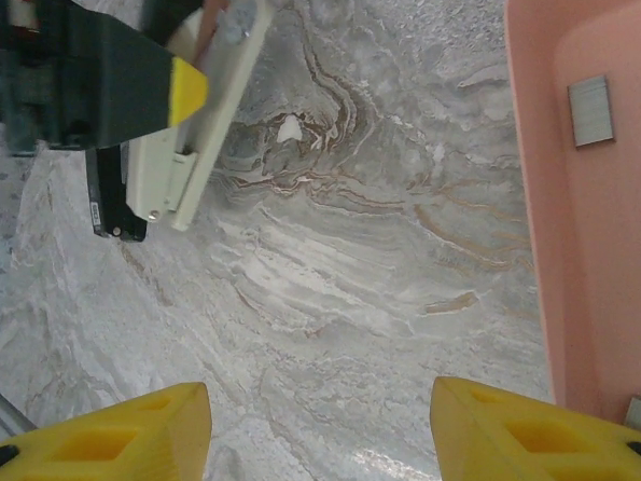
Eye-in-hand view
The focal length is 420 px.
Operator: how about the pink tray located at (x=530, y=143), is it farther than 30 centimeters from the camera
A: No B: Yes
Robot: A
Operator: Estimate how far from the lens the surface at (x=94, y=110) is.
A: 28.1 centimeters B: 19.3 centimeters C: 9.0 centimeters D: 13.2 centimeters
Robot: B
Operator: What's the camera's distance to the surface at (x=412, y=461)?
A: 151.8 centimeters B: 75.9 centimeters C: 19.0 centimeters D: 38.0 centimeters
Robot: C
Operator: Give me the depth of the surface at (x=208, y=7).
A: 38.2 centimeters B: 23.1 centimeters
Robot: B
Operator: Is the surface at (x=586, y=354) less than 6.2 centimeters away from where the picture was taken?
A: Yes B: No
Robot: B
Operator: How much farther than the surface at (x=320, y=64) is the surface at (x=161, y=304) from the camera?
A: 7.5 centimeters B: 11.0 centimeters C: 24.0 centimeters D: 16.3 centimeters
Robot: A
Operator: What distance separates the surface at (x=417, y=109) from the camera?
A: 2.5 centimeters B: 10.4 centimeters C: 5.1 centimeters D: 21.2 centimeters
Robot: D
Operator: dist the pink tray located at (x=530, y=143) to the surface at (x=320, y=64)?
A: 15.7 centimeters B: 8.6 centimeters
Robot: A
